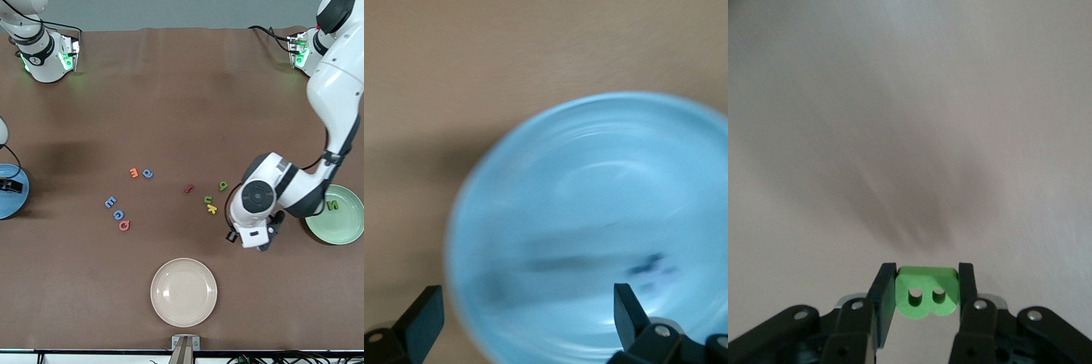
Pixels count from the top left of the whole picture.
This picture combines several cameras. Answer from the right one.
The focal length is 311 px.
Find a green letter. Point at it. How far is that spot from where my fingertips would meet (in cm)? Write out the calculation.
Where the fingertips would meet: pixel (926, 292), depth ≈ 16.4 cm
Green letter: pixel (925, 293), depth ≈ 14.8 cm
Forward = object depth − fingertip depth = 14.8 − 16.4 = -1.6 cm
Right of the fingertips ≈ 0.0 cm
Down from the fingertips ≈ -0.6 cm
Straight-line distance = √(forward² + right² + down²) = √((-1.6)² + 0.0² + (-0.6)²) = 1.7 cm
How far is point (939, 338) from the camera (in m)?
0.205
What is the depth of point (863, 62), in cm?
18.0
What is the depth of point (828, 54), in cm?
18.1
